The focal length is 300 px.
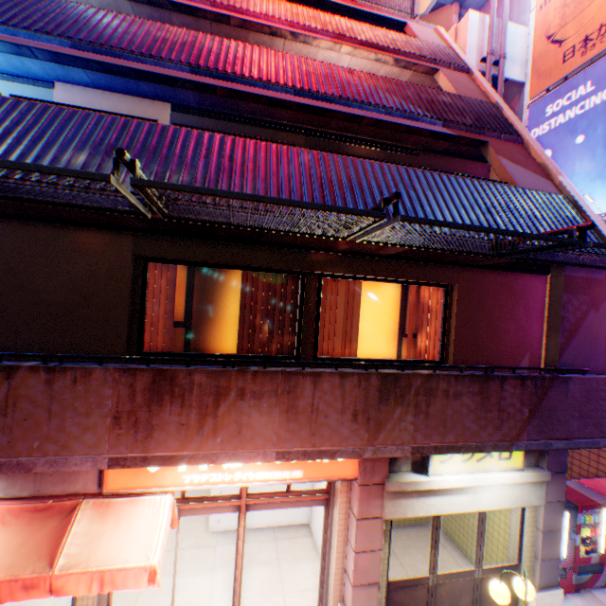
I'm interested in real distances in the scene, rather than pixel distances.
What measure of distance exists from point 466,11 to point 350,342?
59.5 ft

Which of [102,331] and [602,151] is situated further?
[602,151]

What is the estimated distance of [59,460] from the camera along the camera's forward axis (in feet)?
11.5

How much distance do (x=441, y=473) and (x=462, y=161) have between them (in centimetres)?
753

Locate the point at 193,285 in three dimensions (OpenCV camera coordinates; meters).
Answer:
(-2.03, -0.32, 5.62)

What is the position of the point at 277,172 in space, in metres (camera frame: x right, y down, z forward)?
(-0.38, -1.97, 4.57)

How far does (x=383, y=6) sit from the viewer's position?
38.6 ft

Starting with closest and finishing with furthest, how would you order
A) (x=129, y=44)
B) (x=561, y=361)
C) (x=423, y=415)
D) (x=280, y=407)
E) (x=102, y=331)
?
1. (x=280, y=407)
2. (x=423, y=415)
3. (x=102, y=331)
4. (x=561, y=361)
5. (x=129, y=44)

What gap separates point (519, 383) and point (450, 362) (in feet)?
4.52

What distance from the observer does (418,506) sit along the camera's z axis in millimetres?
5473

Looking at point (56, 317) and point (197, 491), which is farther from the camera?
point (197, 491)

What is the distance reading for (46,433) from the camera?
11.3 ft

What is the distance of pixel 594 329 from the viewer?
525cm

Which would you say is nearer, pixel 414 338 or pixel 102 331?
pixel 102 331

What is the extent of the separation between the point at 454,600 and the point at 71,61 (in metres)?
12.3

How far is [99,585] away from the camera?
12.9ft

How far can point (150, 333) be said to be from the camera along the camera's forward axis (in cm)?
522

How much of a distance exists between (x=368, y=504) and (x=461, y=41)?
15504 mm

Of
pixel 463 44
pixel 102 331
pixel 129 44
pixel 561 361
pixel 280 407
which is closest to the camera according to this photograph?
pixel 280 407

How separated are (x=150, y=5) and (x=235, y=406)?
988 cm

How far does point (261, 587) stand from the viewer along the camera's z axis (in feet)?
21.9

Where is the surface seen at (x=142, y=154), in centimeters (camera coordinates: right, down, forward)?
(-221, -204, 416)

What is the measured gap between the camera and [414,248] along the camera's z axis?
441 cm
